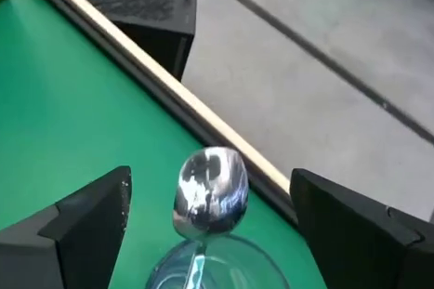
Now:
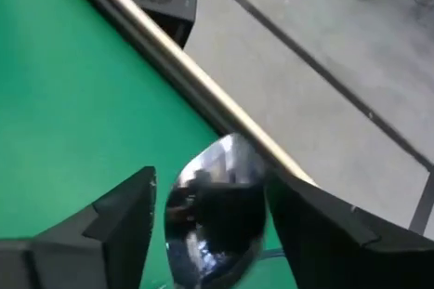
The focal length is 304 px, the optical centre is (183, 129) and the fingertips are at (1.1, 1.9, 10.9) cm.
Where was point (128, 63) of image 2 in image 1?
[128, 92]
